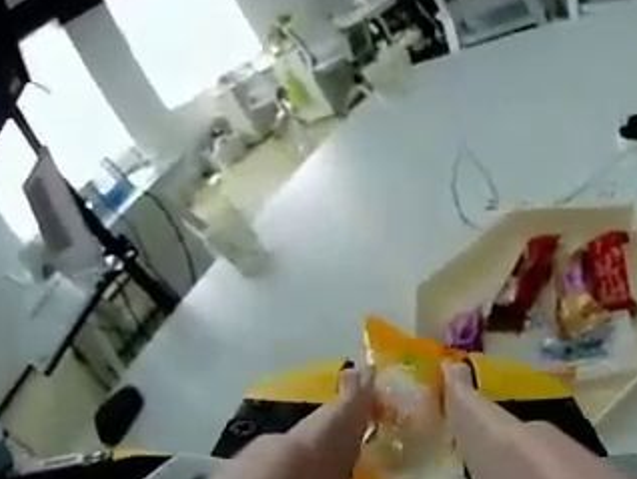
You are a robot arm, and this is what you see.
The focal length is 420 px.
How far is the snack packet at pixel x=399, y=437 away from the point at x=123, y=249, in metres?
Around 0.877 m.

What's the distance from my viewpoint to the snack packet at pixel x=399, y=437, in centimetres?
It's about 11.2 cm away.

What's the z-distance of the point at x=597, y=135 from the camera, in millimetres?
392 mm.

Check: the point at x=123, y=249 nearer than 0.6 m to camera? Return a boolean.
False

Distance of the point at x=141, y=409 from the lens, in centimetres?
52.6 cm from the camera.

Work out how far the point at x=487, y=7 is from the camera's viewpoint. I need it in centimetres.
164.9 cm, roughly.

